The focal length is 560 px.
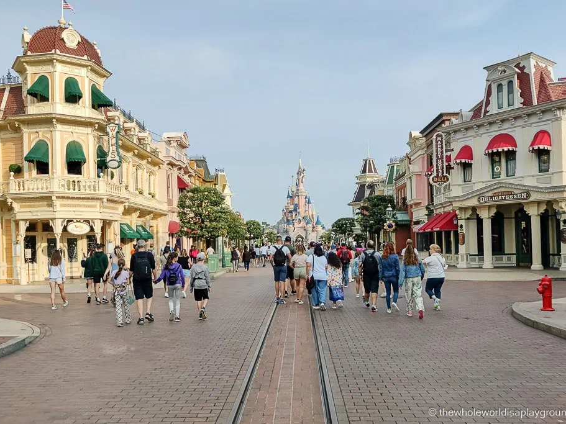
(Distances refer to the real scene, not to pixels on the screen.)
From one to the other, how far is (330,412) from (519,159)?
25.7m

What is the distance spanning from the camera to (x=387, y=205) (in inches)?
2071

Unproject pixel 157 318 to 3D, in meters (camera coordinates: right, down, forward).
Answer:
(-2.96, 2.51, 13.17)

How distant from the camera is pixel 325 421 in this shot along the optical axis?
5507mm

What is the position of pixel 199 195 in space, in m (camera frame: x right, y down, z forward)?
(-5.33, -1.07, 35.50)

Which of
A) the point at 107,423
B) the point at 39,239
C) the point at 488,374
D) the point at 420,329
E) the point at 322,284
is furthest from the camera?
the point at 39,239

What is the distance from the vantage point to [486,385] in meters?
6.63

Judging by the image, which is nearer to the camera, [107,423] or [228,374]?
[107,423]

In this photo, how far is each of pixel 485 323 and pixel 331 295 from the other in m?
4.28

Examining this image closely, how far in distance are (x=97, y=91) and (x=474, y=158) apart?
19761 millimetres

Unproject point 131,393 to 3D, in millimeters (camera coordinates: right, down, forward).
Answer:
(-1772, 2129, 6531)

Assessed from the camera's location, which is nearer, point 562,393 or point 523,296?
point 562,393

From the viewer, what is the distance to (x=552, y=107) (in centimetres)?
2623

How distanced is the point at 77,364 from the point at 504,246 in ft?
90.1

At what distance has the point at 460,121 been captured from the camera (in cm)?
3161

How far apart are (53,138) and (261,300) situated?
46.5ft

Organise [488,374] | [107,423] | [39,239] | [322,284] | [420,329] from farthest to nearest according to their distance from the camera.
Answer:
[39,239] > [322,284] > [420,329] > [488,374] > [107,423]

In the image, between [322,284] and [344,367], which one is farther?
[322,284]

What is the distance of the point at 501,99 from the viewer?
2941 centimetres

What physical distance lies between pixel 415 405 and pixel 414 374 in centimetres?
136

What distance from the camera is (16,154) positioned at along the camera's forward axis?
26260 mm

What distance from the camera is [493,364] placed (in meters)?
7.76

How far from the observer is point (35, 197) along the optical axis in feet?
82.0
